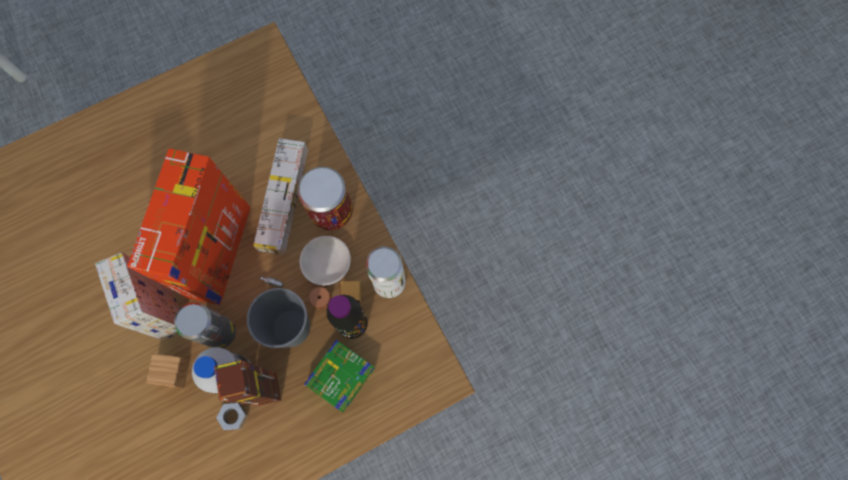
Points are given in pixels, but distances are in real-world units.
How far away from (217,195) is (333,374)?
0.323m

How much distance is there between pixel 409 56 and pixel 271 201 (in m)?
0.942

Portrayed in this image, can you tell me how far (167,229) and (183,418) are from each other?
33.1cm

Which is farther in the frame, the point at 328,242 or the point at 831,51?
the point at 831,51

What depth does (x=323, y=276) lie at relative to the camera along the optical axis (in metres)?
1.110

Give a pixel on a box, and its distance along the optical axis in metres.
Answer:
[281,197], 1.115 metres

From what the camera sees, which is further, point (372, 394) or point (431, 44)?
point (431, 44)

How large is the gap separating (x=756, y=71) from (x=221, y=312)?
1.598m

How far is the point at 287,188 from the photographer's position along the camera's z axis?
1.120 m

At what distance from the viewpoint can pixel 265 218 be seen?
1.106 meters

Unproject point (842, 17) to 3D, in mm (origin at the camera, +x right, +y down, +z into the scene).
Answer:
(1198, -637, 1926)

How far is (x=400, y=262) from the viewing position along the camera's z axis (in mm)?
983

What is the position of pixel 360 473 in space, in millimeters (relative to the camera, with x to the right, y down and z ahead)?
(-152, 558, 1608)

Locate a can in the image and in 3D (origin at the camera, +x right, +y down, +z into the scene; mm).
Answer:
[204, 326], at (-313, 123, 959)

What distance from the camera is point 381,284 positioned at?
0.998m

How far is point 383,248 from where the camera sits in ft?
3.239

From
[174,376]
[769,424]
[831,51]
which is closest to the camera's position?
[174,376]

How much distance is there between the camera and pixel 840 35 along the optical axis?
1.911 m

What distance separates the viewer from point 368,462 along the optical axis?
1.615 meters
